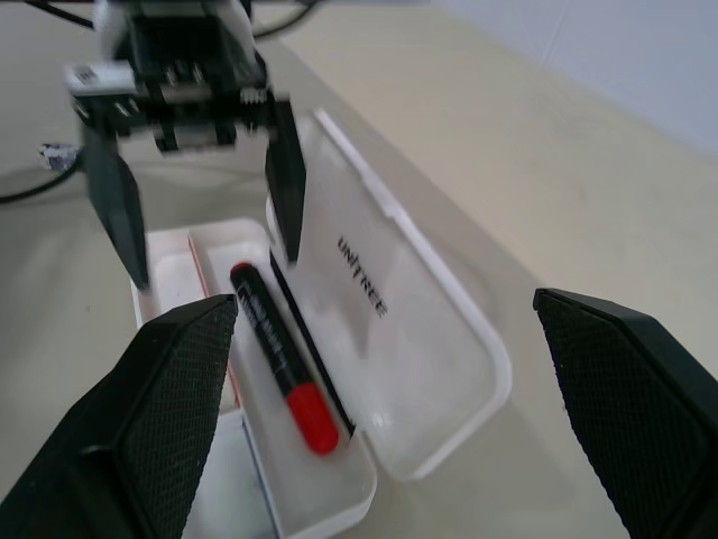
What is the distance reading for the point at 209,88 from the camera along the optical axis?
0.556 feet

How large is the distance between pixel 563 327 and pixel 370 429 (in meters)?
0.14

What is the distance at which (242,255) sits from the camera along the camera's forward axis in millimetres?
296

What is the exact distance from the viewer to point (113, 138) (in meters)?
0.17

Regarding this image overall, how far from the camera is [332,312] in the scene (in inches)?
8.95

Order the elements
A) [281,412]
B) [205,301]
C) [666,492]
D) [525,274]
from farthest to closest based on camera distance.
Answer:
[525,274], [281,412], [205,301], [666,492]

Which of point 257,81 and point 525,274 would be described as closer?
point 257,81

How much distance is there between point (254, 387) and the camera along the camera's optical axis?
23.6 cm

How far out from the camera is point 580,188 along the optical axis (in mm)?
415

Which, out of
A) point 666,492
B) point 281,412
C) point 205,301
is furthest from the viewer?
point 281,412

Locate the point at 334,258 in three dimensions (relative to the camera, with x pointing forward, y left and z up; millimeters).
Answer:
(218, 9, 5)

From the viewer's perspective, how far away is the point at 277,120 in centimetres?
19.0

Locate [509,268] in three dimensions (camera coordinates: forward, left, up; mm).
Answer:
(322, -114, 0)

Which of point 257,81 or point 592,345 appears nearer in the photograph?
point 592,345

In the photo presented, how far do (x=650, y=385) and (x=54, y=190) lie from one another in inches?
13.98

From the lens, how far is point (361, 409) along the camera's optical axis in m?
0.22

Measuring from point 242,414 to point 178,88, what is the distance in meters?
0.15

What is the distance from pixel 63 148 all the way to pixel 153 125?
0.651 ft

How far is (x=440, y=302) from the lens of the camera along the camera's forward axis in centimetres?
15.7

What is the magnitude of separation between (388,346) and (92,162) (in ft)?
0.45

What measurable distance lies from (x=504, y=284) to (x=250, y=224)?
0.18 metres

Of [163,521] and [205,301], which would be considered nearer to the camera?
[163,521]

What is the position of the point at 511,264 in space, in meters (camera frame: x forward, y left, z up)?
(0.325, -0.116, 0.003)
